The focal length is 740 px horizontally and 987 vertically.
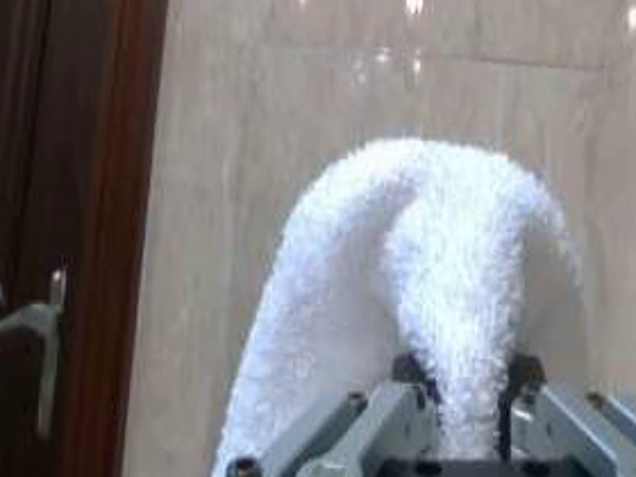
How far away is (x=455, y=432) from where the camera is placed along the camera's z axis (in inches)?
6.88

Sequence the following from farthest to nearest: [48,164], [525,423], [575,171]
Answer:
[48,164] → [575,171] → [525,423]

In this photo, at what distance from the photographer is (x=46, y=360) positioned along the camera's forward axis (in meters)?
0.829

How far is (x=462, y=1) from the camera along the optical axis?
0.683 metres

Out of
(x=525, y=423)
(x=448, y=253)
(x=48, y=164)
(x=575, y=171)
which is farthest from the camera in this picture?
(x=48, y=164)

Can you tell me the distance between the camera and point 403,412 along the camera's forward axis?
164mm

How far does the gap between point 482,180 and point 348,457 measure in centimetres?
8.6

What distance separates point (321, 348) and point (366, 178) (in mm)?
40

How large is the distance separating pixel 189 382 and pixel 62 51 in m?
0.347

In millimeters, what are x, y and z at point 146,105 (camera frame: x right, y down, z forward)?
(-160, -96, 723)

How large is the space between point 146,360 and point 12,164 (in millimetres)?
276

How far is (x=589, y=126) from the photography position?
25.62 inches

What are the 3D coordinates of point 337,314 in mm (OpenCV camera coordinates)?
(7, 17, 220)

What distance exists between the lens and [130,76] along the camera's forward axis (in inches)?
28.67

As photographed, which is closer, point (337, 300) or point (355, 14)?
point (337, 300)

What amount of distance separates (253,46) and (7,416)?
0.402m

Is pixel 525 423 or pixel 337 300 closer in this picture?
pixel 525 423

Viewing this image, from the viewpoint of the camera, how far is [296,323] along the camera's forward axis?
0.732ft

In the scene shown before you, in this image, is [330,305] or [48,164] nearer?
[330,305]

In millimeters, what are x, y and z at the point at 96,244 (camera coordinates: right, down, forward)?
(-201, 2, 722)

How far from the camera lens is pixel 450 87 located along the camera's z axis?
67.9 cm

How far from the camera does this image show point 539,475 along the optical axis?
0.143 meters

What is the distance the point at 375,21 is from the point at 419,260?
523 mm
